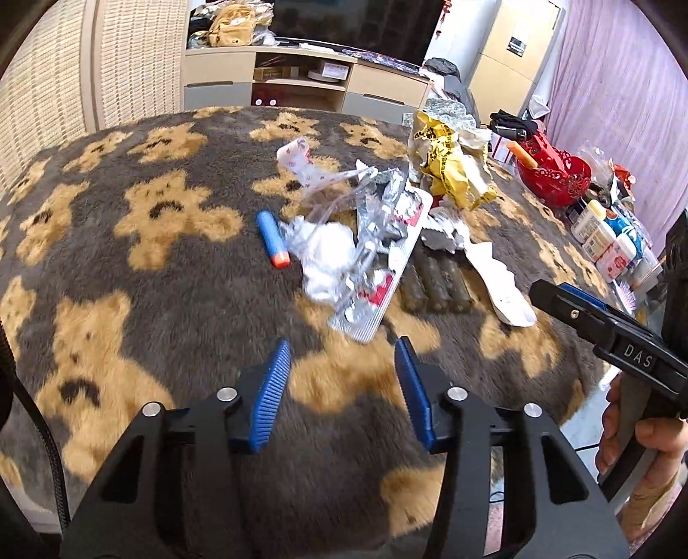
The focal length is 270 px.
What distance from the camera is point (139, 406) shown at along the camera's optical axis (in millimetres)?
95

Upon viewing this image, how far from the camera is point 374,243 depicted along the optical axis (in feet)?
0.512

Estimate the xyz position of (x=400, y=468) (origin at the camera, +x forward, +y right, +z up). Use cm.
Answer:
(11.1, 3.0, -10.2)

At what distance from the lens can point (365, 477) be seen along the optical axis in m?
0.106

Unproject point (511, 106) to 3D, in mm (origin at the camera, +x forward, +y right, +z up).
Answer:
(1314, 1196, 1215)

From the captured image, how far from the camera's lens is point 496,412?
67 millimetres

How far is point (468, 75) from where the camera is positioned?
1387 mm

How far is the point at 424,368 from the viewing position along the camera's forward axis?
0.294 ft

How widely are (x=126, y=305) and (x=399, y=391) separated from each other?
0.583 ft

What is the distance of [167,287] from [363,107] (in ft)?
4.977

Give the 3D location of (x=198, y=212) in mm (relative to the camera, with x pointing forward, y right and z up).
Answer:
(189, -119, 53)

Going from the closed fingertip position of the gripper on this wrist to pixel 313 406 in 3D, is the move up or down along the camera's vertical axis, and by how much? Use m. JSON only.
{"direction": "down", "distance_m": 0.033}

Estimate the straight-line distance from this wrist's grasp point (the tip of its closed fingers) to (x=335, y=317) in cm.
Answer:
3.1

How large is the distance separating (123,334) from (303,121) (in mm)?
376

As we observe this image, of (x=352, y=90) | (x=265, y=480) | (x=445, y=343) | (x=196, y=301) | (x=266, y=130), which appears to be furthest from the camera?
(x=352, y=90)

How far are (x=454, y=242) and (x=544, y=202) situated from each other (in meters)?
0.478

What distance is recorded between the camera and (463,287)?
0.191 m

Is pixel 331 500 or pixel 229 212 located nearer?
pixel 331 500

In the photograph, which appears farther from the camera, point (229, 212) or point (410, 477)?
point (229, 212)

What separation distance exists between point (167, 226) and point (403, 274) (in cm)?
18.8

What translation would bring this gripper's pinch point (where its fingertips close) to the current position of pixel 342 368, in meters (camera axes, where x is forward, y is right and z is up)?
(0.012, -0.001, -0.016)

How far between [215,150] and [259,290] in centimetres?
20.7

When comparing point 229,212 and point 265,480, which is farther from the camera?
point 229,212

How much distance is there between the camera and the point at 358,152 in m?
0.323

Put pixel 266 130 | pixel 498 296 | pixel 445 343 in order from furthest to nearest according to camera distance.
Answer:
pixel 266 130 > pixel 498 296 > pixel 445 343

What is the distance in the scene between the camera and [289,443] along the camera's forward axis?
0.110m

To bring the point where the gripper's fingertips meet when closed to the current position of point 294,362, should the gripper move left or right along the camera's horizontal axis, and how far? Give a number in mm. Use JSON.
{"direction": "left", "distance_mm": 27}
